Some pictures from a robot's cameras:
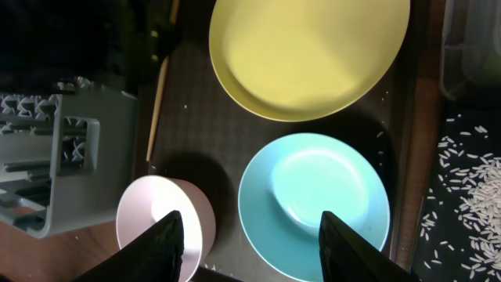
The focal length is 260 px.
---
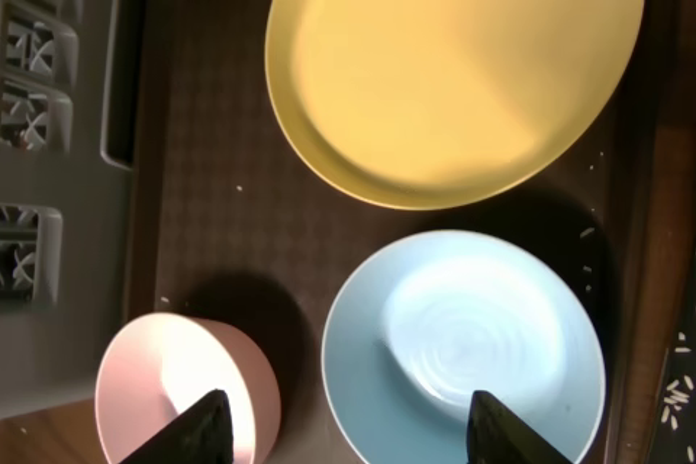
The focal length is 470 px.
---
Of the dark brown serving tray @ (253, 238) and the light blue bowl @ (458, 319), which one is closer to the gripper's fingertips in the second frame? the light blue bowl
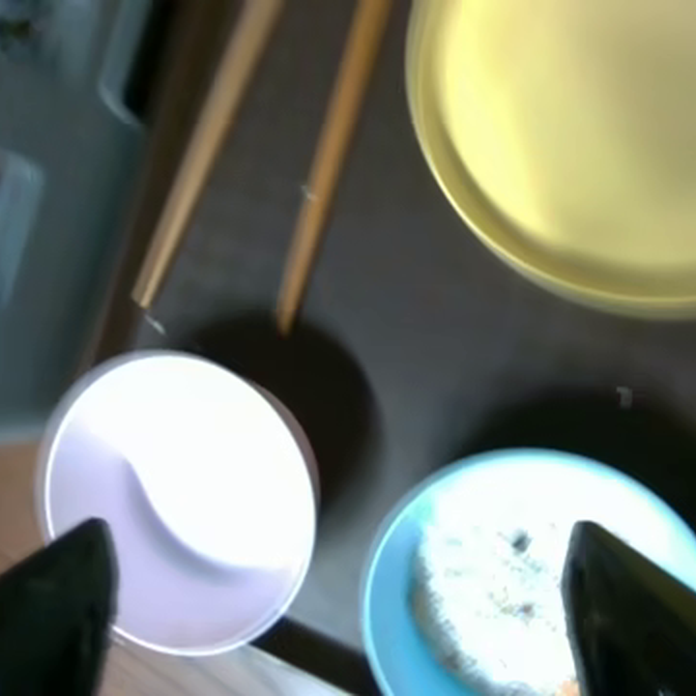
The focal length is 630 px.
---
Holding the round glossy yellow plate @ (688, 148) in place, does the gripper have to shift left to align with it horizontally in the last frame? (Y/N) N
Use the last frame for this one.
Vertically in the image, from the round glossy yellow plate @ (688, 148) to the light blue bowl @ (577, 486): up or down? down
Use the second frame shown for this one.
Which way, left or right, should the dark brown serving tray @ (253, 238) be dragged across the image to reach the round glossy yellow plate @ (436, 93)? right
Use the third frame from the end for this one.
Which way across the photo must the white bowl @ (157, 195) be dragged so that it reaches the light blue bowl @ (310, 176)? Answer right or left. right
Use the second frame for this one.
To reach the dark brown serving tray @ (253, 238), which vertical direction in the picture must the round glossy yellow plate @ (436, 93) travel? down
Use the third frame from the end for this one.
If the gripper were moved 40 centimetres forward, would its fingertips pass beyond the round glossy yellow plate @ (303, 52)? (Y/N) Y
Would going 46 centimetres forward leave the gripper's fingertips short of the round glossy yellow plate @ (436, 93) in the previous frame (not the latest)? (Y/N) N
